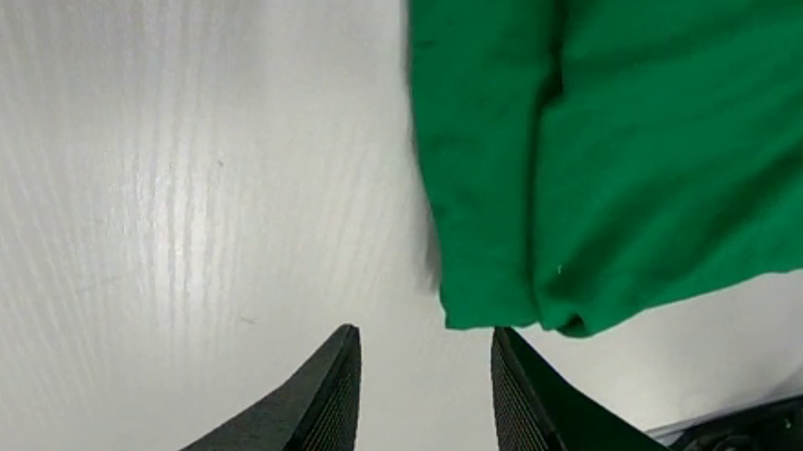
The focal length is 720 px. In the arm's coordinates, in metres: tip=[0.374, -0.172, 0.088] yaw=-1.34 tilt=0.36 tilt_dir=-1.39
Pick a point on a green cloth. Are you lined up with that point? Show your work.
Green cloth: pixel (679, 8)
Going straight down, the gripper lands at: (328, 112)
Error right in the image ≈ 0.088 m
Error up in the image ≈ 0.026 m
Image right, in the arm's axes = (cos(yaw), sin(yaw)) = (cos(-1.34), sin(-1.34)) = (0.229, -0.973)
Image up, in the arm's axes = (-sin(yaw), cos(yaw)) = (0.973, 0.229)
Move = error right * image right + error up * image up = 0.088 * (0.229, -0.973) + 0.026 * (0.973, 0.229) = (0.045, -0.080) m
Target = tip + move = (0.374, -0.172) + (0.045, -0.080) = (0.419, -0.252) m
Length of the move = sqrt(0.045^2 + (-0.080)^2) = 0.092 m
Lined up (within 0.02 m)? 0.092 >= 0.02, so no
